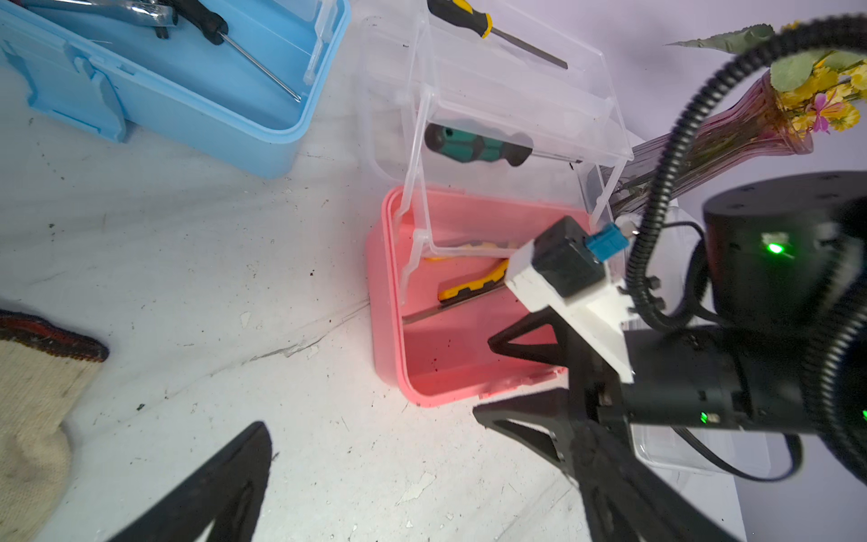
Work out whether, in its camera frame, the gripper shifts up or down to point straight at the blue toolbox located at (188, 109). Return JSON.

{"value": "up"}

The blue toolbox located at (188, 109), left of the hand or right of it? Return JSON.

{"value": "left"}

